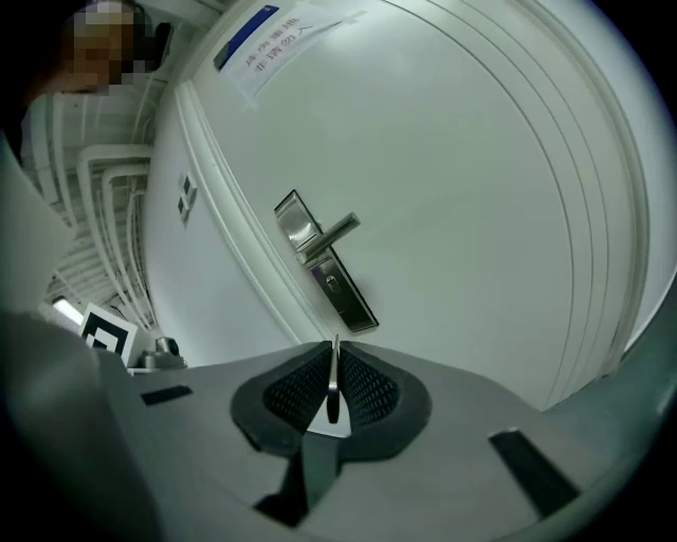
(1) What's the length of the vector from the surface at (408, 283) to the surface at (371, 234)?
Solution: 11.1 centimeters
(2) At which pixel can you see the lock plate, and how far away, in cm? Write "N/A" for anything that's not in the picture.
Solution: (328, 278), 32.3 centimeters
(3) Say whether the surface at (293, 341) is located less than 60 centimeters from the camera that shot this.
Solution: yes
